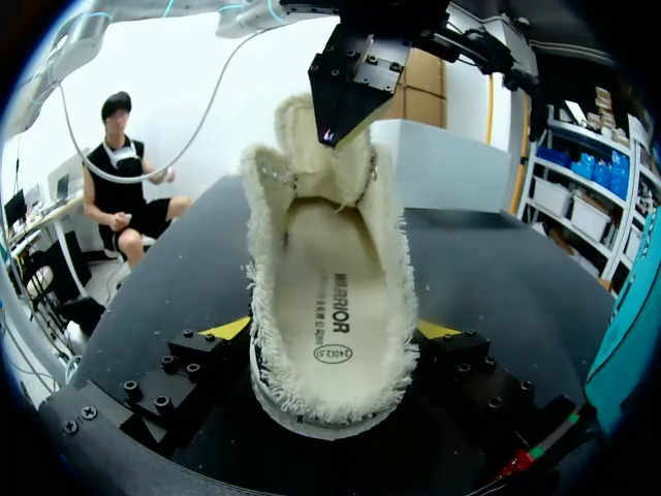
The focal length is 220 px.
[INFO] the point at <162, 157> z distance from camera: 47.8 inches
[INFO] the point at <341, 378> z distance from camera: 3.2 inches
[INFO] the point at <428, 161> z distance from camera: 12.2 inches
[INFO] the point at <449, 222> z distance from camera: 11.9 inches
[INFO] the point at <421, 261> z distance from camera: 8.0 inches
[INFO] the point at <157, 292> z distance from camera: 5.5 inches
